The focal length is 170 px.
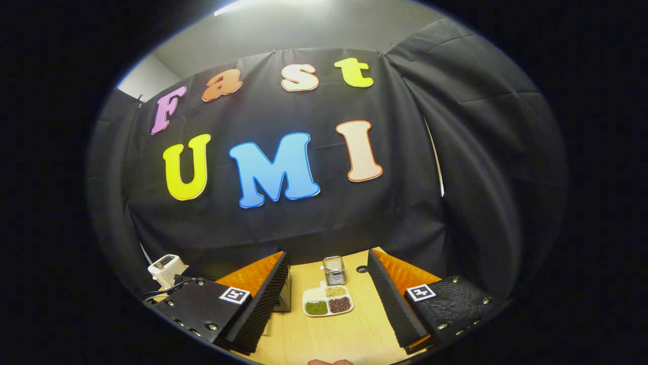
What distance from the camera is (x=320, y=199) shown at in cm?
68.1

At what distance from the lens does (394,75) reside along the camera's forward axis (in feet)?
2.337

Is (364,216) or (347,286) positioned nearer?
(347,286)

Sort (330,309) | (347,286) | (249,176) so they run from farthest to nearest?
(249,176) > (347,286) > (330,309)

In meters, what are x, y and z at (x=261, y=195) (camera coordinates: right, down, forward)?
(-0.261, 0.043, 0.633)

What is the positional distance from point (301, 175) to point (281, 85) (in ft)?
1.722

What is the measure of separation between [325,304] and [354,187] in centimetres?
54.3

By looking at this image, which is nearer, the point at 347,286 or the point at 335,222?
the point at 347,286

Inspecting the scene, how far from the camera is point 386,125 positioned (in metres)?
0.727

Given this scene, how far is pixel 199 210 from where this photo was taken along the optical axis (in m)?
0.576

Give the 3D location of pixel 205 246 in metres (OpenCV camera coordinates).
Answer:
(-0.587, 0.336, 0.583)

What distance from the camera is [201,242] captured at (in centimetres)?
57.7

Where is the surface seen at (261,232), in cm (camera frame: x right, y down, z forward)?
(-27.2, 22.7, 64.0)

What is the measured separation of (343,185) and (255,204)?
383 mm

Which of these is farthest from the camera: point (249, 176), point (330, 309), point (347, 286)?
point (249, 176)

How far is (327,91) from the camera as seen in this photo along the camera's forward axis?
678 millimetres

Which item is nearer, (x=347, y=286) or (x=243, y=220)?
(x=347, y=286)

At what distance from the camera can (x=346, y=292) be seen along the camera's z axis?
429mm

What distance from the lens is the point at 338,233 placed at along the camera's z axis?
700 millimetres

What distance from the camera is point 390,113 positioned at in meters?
0.729

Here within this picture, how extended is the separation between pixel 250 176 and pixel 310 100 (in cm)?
47.5

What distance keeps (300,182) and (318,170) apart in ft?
0.303

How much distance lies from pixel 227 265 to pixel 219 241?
0.519ft
